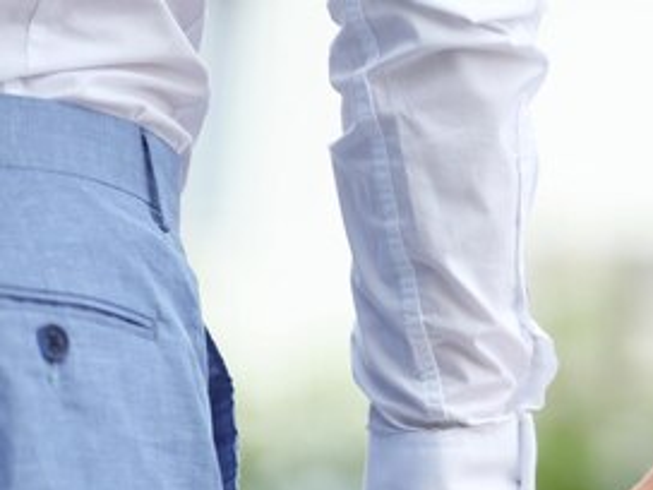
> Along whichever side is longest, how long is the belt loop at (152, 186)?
Around 0.05 m long.
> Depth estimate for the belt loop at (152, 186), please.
Roughly 1.76 m from the viewpoint.
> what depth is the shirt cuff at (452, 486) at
Roughly 1.98 m.
